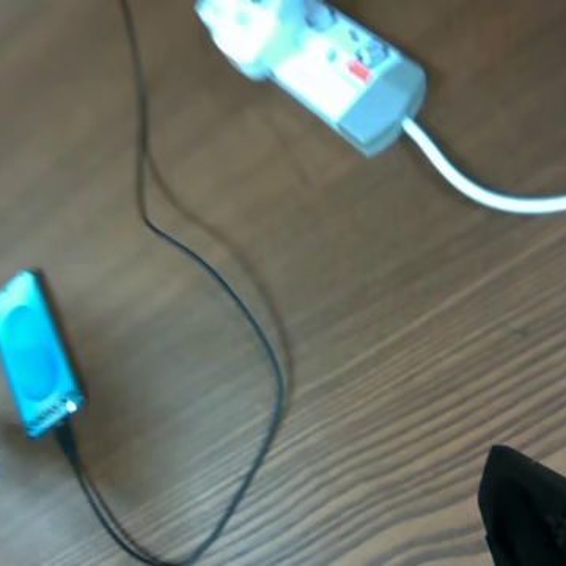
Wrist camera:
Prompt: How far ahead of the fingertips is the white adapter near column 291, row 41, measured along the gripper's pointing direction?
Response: 352mm

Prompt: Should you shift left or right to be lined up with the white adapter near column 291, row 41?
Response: Right

